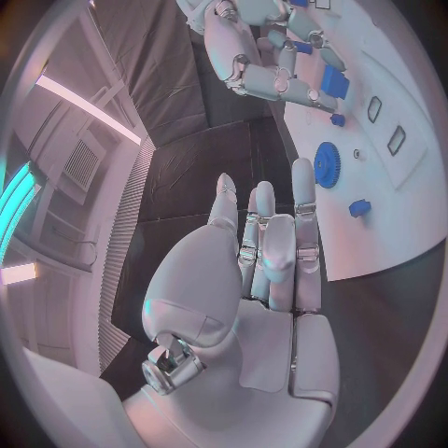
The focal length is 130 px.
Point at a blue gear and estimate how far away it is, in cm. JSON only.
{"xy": [328, 163], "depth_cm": 14.5}
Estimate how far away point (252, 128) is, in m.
0.99
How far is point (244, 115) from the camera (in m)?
1.03
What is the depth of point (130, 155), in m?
1.63
